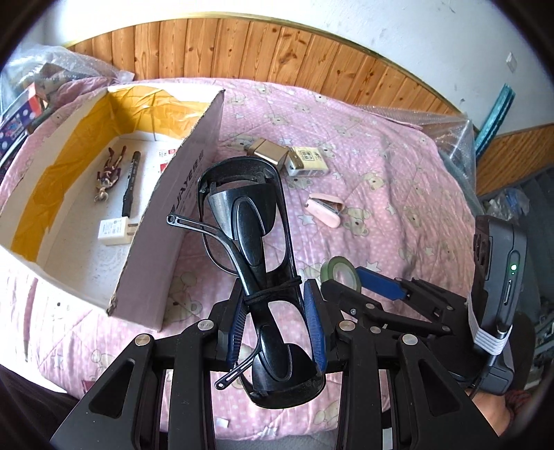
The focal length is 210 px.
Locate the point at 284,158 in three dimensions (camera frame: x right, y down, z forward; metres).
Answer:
(0.016, -0.112, 0.325)

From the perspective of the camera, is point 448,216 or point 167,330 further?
point 448,216

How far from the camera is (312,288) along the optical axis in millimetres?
107

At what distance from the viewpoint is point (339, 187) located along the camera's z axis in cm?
36.6

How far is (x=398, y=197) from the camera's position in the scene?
0.406 m

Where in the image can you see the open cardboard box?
(194,180)

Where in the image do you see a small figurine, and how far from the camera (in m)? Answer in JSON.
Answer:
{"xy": [109, 173], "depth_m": 0.259}

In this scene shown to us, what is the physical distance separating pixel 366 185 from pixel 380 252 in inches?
6.07

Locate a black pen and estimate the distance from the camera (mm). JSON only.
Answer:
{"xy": [131, 183], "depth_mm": 260}

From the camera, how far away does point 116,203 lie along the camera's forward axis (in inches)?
9.85

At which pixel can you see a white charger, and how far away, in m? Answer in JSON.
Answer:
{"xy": [113, 232], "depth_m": 0.209}

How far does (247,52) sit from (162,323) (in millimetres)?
691

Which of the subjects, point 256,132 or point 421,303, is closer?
point 421,303

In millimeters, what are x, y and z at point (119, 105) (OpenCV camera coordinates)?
(-272, -217, 253)

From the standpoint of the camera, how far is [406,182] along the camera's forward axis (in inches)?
17.78

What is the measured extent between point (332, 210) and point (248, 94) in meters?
0.417

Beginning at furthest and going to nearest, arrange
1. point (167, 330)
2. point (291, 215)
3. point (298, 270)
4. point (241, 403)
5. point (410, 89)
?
point (410, 89) > point (291, 215) > point (298, 270) > point (167, 330) > point (241, 403)

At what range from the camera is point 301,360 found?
0.099 metres

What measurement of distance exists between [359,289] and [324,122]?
463mm

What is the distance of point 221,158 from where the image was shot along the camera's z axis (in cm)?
34.2

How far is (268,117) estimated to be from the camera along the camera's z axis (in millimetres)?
441
